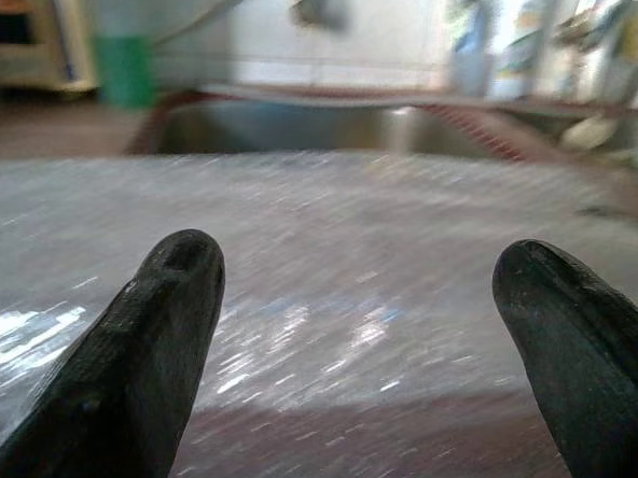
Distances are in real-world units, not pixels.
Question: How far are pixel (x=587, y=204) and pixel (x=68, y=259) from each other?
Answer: 0.36 metres

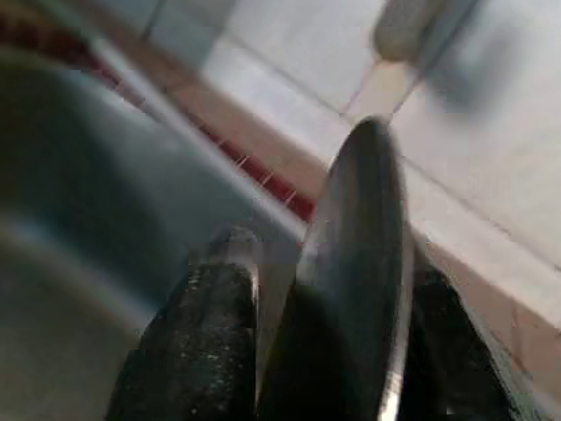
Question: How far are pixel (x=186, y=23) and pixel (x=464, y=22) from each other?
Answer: 0.19 metres

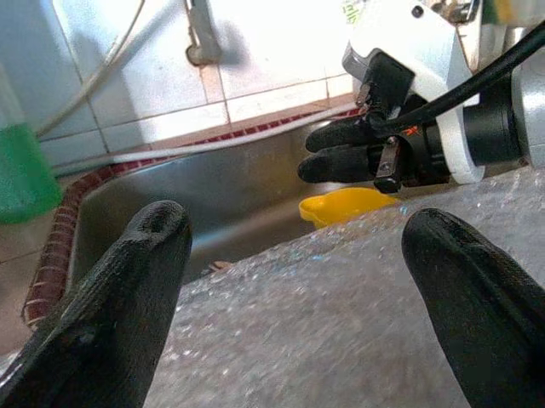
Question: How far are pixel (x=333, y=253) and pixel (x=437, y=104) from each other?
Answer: 0.08 metres

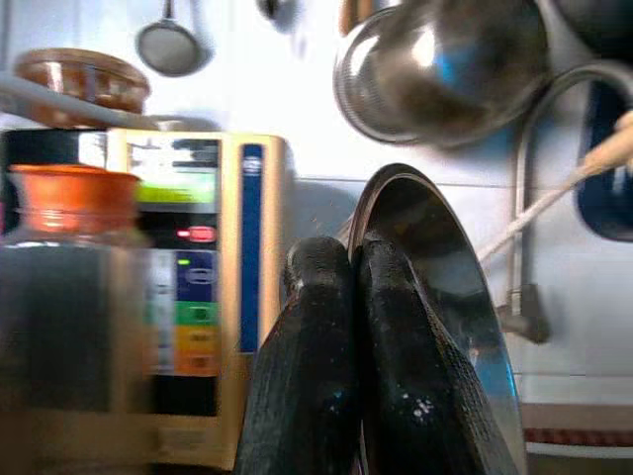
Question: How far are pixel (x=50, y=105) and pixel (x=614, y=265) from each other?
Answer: 0.64 metres

